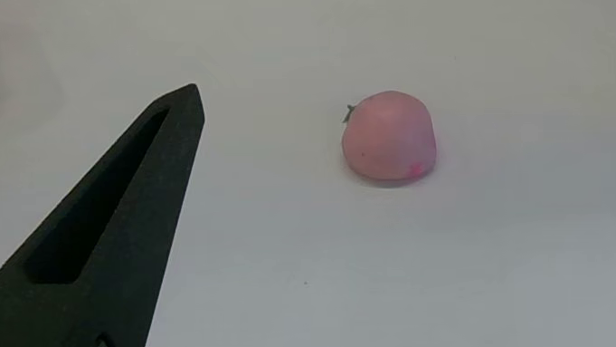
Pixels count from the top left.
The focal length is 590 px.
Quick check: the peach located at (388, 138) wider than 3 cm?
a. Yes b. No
a

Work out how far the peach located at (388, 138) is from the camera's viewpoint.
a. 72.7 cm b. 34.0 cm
b

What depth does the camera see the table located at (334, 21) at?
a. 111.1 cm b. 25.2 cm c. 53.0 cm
c

